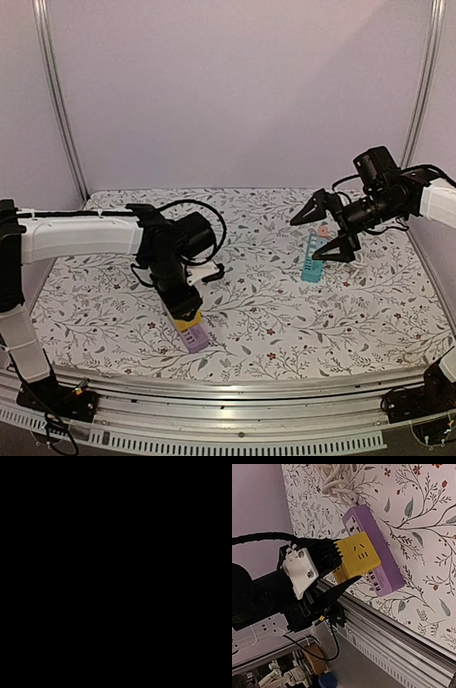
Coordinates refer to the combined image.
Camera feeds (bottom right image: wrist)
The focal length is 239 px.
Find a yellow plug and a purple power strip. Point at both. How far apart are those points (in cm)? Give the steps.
Yellow plug: pixel (357, 557), depth ≈ 36.1 cm
Purple power strip: pixel (381, 568), depth ≈ 37.9 cm
Gap across the image ≈ 4.1 cm
Depth gap = 37.9 - 36.1 = 1.8 cm
Total distance = √(gap across the image² + depth gap²) = √(4.1² + 1.8²) = 4.5 cm
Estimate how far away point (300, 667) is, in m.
1.335
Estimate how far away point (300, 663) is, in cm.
137.5
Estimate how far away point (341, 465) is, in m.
0.408
